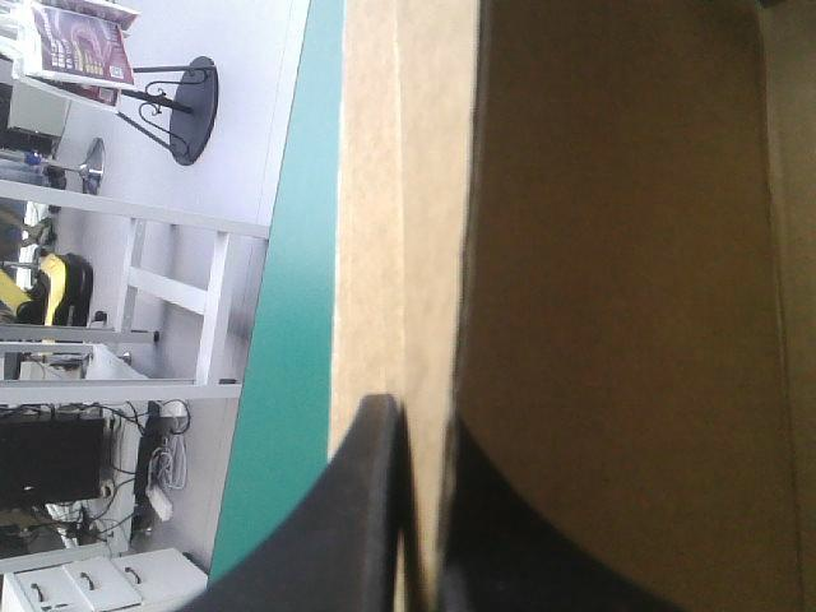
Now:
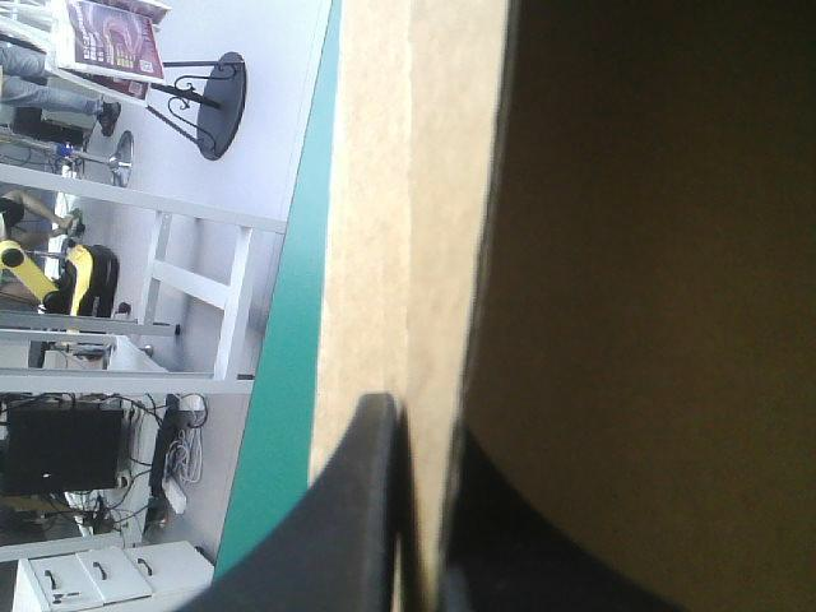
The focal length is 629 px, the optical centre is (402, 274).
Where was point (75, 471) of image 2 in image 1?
[57, 482]
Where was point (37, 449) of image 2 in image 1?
[17, 462]
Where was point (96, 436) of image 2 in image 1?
[77, 447]
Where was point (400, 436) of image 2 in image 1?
on the gripper
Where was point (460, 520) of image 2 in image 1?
on the gripper
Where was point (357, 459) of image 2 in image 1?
on the gripper
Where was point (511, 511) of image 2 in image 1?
on the gripper
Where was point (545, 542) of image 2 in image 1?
on the gripper
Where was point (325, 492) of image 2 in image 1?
on the gripper
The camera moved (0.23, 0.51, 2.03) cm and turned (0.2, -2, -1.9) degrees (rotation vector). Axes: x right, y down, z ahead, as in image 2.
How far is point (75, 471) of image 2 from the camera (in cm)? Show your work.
Same point in image 1: (57, 482)
Lens distortion: small
Corrected for the turn = (57, 482) rotated by (-0.2, 2, 1.9) degrees = (78, 470)
Disparity in x = 78 − 75 = 3 px, too small to triangulate
Estimated depth ≈ 247.6 cm
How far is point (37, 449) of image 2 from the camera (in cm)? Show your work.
Same point in image 1: (17, 462)
Lens distortion: small
Corrected for the turn = (17, 462) rotated by (-0.2, 2, 1.9) degrees = (40, 448)
Disparity in x = 40 − 37 = 3 px, too small to triangulate
Estimated depth ≈ 237.4 cm
